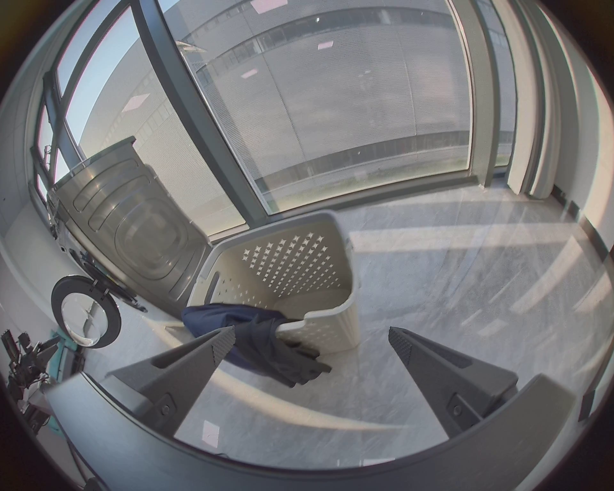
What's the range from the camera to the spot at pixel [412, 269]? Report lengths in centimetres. Roughly 56.5 cm
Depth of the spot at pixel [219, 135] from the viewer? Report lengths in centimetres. Roughly 72.4 cm
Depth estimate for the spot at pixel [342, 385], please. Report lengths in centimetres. Roughly 38.8 cm
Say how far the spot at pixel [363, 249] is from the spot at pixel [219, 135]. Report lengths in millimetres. Roughly 943 mm
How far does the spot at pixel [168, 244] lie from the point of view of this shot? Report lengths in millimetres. Roughly 532 mm
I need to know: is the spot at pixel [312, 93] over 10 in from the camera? Yes
